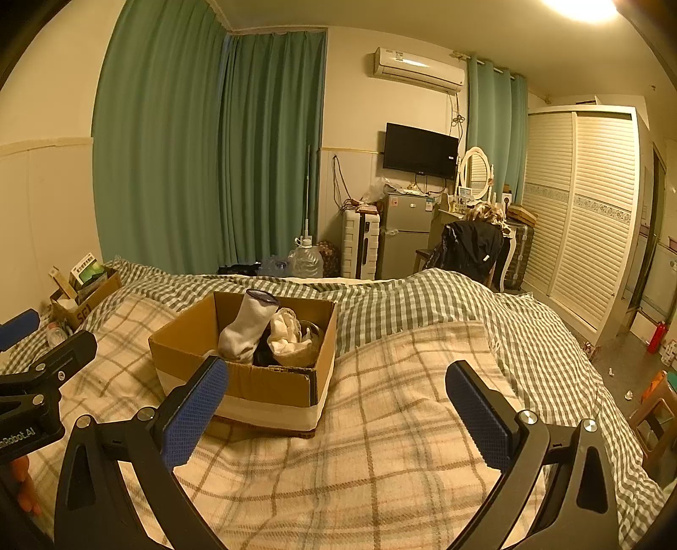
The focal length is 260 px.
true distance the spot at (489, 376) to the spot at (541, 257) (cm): 257.0
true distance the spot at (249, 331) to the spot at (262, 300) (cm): 4.8
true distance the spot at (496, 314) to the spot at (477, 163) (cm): 234.0
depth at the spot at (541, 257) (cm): 204.4
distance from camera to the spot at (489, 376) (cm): 30.6
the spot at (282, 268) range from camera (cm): 199.0
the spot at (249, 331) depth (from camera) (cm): 34.1
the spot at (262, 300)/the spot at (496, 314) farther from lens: spot at (496, 314)
